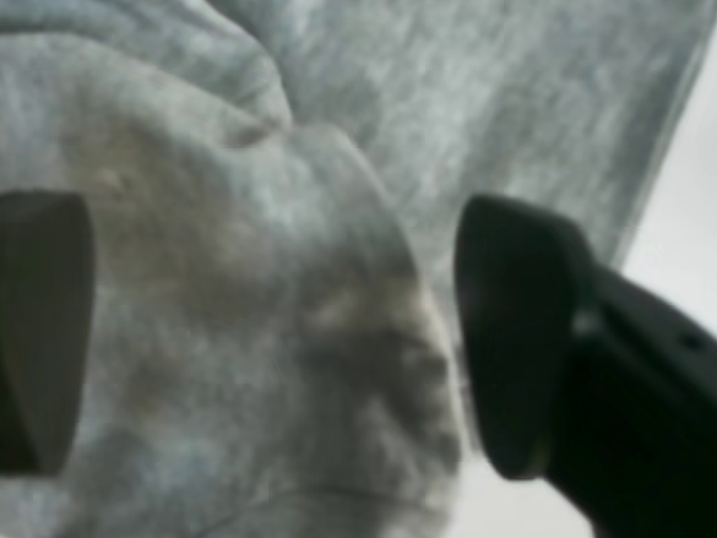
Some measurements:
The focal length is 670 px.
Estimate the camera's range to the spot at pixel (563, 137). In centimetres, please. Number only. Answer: 18.2
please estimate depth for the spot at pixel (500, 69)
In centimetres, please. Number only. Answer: 17.9
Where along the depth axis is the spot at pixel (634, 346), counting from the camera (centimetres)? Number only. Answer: 7.6
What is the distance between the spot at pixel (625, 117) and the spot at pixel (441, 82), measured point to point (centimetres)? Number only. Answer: 4.7
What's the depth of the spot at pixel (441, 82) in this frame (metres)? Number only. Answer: 0.178
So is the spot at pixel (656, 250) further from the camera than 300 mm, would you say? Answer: no
